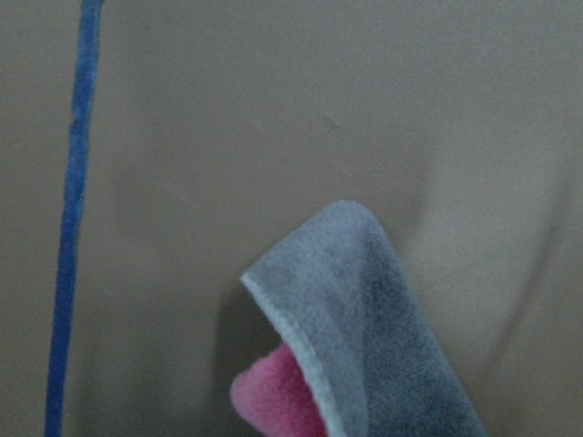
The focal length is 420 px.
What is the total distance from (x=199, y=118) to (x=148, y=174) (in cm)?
3.4

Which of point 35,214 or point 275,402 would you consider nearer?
point 275,402

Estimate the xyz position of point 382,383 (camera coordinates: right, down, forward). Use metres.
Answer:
(0.038, 0.071, 0.179)

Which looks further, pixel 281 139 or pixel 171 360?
pixel 171 360

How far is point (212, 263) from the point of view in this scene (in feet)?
0.637

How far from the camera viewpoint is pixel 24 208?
19.7 centimetres

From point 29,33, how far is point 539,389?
273mm

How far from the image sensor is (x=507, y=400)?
194 millimetres

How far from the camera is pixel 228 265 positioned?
7.62 inches

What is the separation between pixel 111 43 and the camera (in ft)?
0.574

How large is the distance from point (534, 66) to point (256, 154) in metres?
0.115

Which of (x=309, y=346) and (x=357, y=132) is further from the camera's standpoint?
(x=357, y=132)

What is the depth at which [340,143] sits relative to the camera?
0.176 metres

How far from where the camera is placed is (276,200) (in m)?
0.184

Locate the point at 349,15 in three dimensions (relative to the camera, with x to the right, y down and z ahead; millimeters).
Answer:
(22, -79, 164)

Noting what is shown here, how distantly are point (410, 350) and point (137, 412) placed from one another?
143 mm

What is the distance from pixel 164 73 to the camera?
17.6 centimetres

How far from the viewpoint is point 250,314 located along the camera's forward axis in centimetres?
19.8

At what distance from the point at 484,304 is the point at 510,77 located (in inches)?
3.76

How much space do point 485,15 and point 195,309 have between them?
17.5 cm

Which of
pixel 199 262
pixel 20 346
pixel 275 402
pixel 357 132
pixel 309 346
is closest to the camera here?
pixel 309 346

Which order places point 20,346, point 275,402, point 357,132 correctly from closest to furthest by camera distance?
point 275,402 → point 357,132 → point 20,346

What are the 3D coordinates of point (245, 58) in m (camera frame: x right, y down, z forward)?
(-0.019, -0.065, 0.171)
